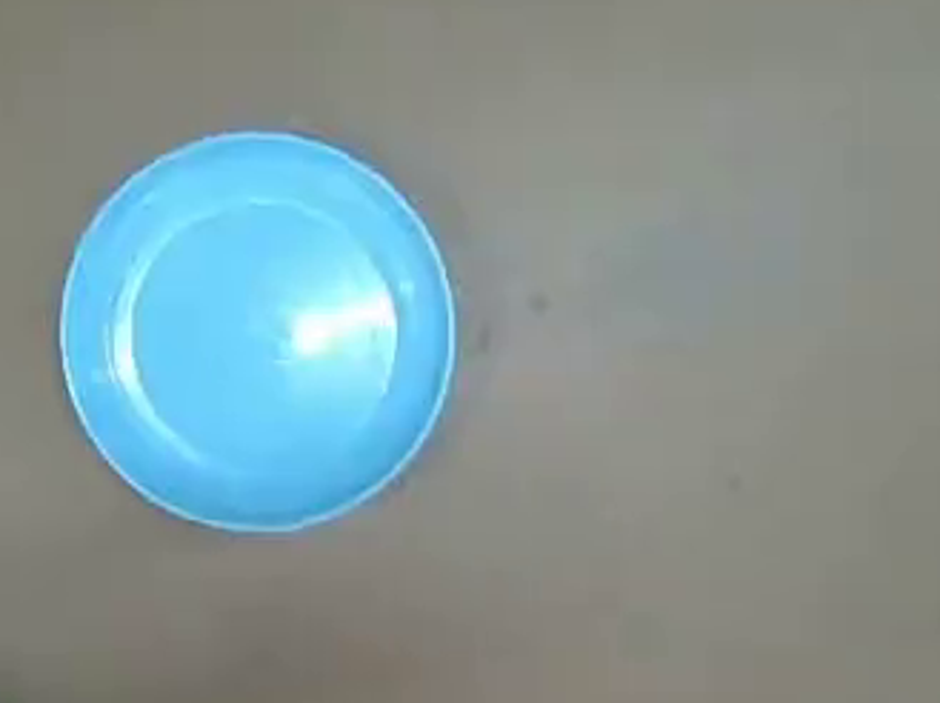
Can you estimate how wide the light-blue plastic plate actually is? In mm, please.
roughly 196 millimetres
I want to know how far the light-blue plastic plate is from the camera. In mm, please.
The light-blue plastic plate sits about 566 millimetres away.
